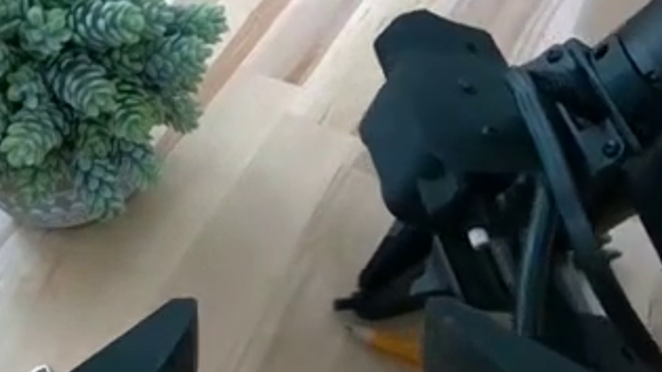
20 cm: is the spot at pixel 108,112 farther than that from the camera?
yes

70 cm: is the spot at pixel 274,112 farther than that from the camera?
no

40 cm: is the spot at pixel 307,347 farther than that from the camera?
no

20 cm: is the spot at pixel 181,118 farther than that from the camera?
yes

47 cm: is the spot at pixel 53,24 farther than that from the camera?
no

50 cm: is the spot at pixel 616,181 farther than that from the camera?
no

